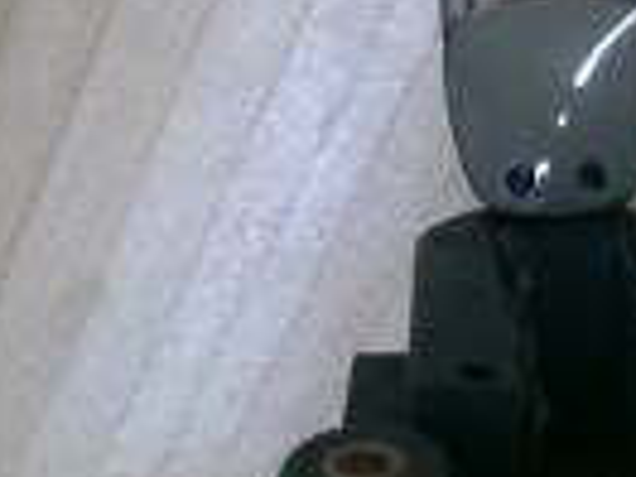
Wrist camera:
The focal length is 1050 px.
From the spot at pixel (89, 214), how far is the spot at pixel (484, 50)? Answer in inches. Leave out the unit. 2.3
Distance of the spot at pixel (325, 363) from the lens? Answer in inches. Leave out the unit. 4.9
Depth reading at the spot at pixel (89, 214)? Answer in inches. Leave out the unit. 5.0
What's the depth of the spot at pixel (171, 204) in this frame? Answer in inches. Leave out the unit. 4.9
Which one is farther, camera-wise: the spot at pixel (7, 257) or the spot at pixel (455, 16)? spot at pixel (7, 257)
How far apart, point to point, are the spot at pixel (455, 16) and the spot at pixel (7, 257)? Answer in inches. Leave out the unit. 2.6
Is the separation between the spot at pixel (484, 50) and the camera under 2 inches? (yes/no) no
